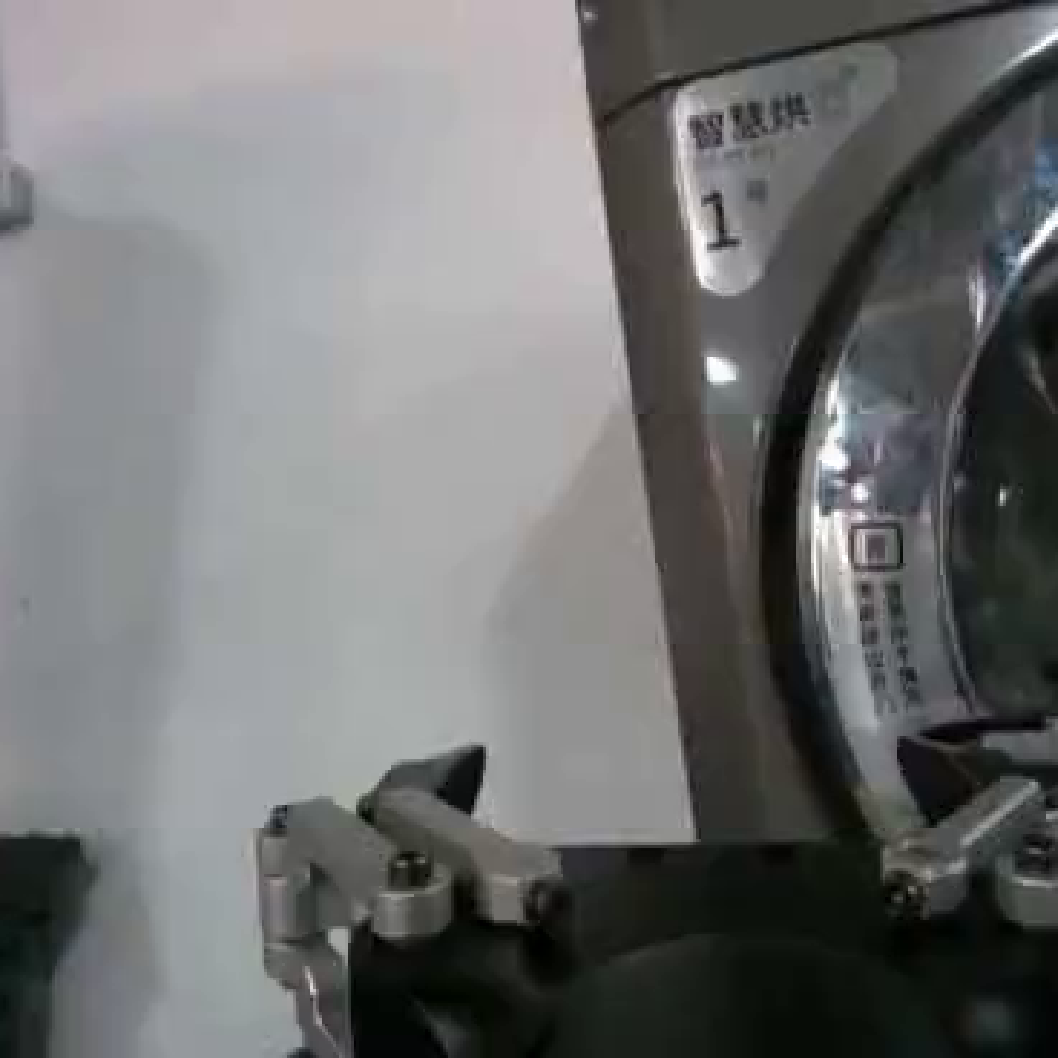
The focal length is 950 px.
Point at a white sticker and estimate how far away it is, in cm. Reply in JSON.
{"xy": [766, 119], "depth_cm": 51.3}
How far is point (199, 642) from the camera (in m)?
1.330
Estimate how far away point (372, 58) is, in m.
1.385
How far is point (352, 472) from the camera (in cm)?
132.9
